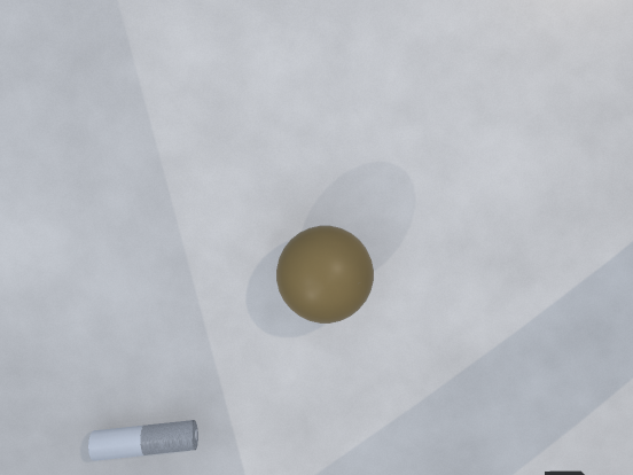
Is distance camera to the ball located at 325,274 smaller than 8 inches? Return a boolean.
false
Now find how far the battery located at 143,440 is from the ball located at 325,274.
They're about 6.4 inches apart.
What's the camera depth reading for the spot at 463,459?
It's about 16.6 inches away.
Distance of the battery located at 143,440 from the lens?
The camera is 15.7 inches from the battery located at 143,440.
What distance separates the spot at 330,405 from the camera?
Somewhere near 16.3 inches.
need distance the spot at 451,397 to the spot at 463,459
Just about 1.7 inches.
